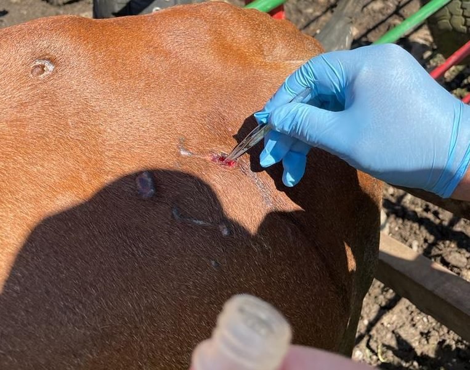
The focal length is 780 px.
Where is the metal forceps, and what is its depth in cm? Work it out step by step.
Location: (260, 132)
Opposite edges: (225, 162), (310, 88)
Size in the image = √((310 − 225)² + (162 − 88)²) = 113 px
Real size ≈ 10.5 cm
Distance = focal length × real size / size in the image = 780 × 10.5 / 113 = 72.5 cm
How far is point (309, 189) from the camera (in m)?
0.751
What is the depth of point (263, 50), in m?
0.791
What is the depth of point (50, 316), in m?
0.680
